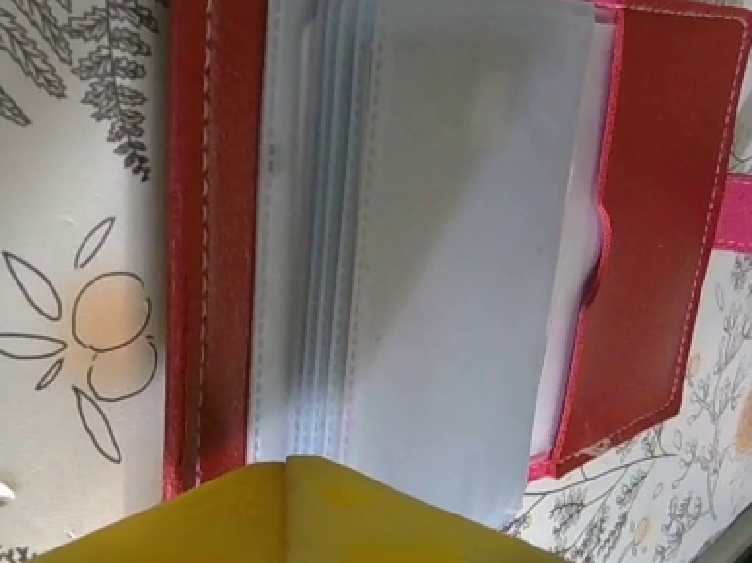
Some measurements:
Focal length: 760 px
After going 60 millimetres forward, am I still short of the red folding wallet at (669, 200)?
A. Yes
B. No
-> A.
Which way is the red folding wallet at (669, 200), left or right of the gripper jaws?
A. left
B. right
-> B.
